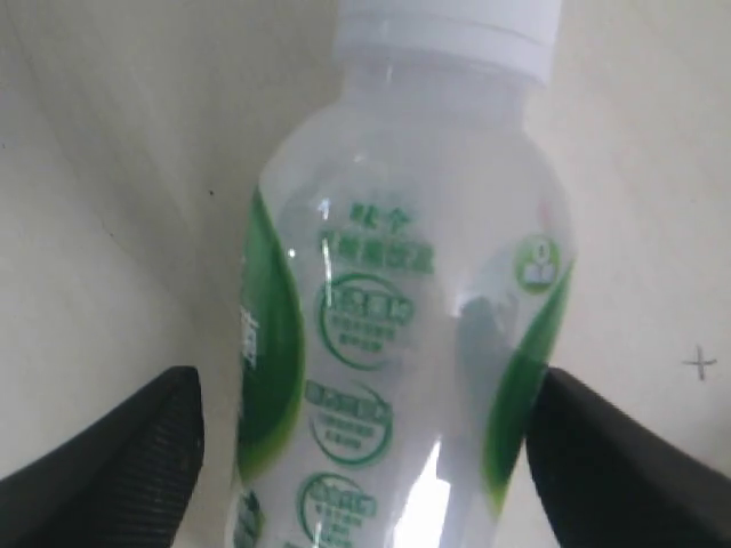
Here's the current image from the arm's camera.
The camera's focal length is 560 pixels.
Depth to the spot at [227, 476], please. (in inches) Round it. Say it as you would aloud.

six inches

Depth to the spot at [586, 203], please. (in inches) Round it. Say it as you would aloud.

six inches

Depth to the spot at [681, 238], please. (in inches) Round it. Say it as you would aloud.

six inches

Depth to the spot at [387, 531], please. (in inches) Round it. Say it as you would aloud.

four inches

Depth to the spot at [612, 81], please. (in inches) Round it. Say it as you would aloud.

six inches

